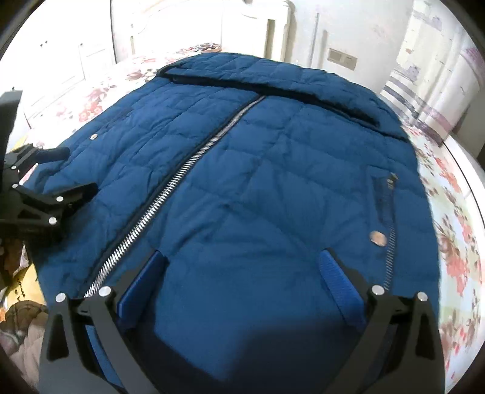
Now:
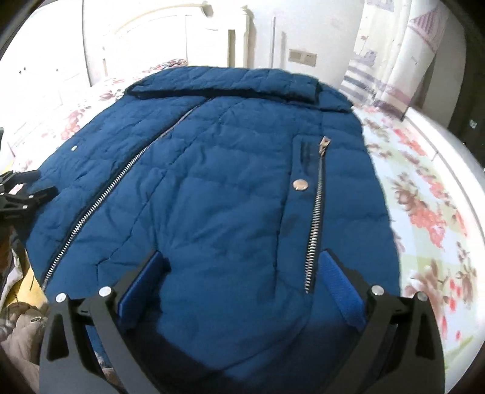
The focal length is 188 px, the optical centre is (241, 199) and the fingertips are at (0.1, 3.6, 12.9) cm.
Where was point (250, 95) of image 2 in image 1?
[310, 101]
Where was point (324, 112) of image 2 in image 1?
[386, 139]
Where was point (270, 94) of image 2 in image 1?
[334, 105]
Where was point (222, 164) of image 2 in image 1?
[301, 203]
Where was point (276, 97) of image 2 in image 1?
[339, 110]
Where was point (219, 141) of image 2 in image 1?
[294, 166]
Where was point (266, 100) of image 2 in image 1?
[329, 111]
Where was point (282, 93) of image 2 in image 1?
[346, 107]
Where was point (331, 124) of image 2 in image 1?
[395, 156]
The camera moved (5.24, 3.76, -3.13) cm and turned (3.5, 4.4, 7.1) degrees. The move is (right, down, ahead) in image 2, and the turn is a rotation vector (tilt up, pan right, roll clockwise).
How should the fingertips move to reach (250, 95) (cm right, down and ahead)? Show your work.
Same point in image 1: (310, 101)
Lens distortion: too large to triangulate
Depth ~ 28.7 cm
Right of the camera ~ 1.5 cm
Down from the camera ~ -17.8 cm
From the fingertips = (right, down, depth) - fingertips = (1.5, -17.8, 28.7) - (0.1, 3.6, 12.9) = (1.4, -21.4, 15.8) cm
Between the fingers? no
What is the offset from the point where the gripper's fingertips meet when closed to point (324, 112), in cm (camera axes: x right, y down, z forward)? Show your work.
Same point in image 1: (386, 139)
Lens distortion: too large to triangulate
Depth ~ 25.7 cm
Right of the camera ~ 13.3 cm
Down from the camera ~ -13.9 cm
From the fingertips = (right, down, depth) - fingertips = (13.3, -13.9, 25.7) - (0.1, 3.6, 12.9) = (13.2, -17.5, 12.8) cm
Between the fingers? no
